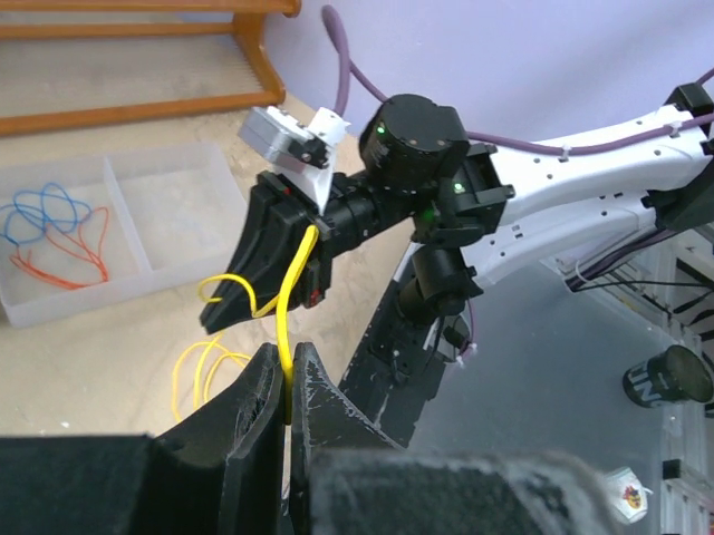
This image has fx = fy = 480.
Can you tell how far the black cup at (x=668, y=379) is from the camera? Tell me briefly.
The black cup at (x=668, y=379) lies at roughly 70.1 cm from the camera.
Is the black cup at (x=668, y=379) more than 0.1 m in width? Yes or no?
no
